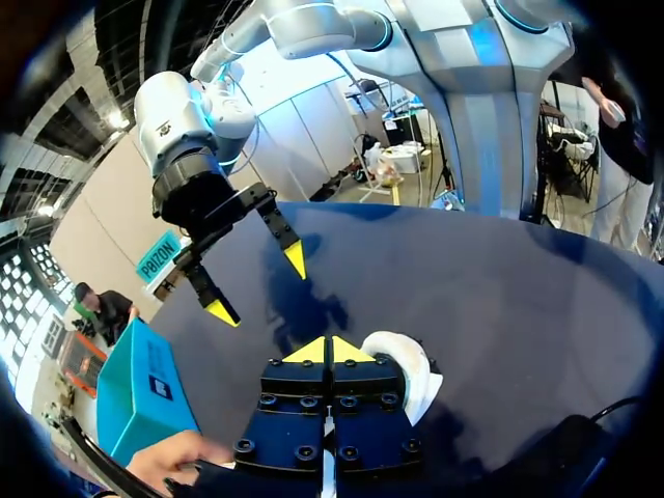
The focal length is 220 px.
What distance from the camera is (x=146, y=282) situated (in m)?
1.20

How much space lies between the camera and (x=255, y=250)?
63.4cm

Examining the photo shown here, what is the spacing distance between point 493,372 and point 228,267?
70.0cm

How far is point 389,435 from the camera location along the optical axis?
48mm

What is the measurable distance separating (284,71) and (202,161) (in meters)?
1.81

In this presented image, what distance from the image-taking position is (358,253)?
432mm

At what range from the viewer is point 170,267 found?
1294 mm

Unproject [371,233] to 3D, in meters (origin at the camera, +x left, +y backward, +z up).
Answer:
(-0.088, -0.456, 0.043)

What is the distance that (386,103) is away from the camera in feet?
7.22

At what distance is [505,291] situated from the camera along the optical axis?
23.6 cm

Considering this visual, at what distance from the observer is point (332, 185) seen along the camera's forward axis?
8.537 feet

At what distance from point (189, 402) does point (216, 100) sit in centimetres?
58.1

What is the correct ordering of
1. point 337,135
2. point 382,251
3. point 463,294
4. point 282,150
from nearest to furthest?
1. point 463,294
2. point 382,251
3. point 282,150
4. point 337,135

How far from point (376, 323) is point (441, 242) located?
7.35 inches

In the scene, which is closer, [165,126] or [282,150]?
[165,126]

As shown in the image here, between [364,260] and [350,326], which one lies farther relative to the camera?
[364,260]

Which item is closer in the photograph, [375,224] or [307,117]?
[375,224]

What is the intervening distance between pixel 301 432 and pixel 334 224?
0.51 m

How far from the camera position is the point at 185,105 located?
181 mm

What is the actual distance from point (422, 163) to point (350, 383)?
267.9 cm

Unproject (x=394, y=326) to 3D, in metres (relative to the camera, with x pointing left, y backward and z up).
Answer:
(-0.091, -0.289, -0.102)

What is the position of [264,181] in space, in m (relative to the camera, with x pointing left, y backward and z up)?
(0.663, -2.047, 0.733)

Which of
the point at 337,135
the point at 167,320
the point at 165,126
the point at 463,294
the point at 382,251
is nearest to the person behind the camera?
the point at 165,126
